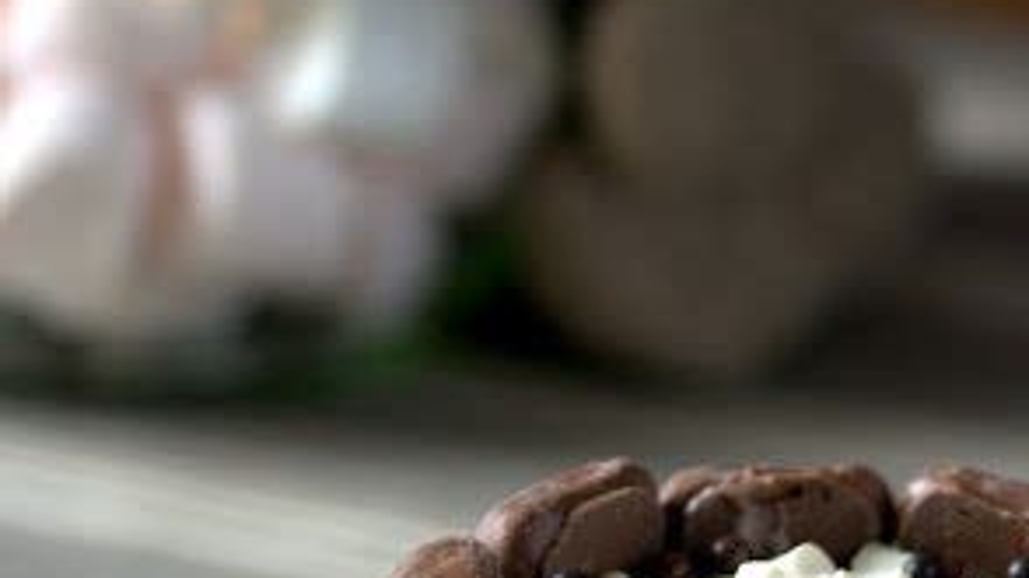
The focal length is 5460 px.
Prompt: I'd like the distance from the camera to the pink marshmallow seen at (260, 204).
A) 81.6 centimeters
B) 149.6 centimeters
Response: A

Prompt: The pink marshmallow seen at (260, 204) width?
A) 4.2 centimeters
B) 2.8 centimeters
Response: B

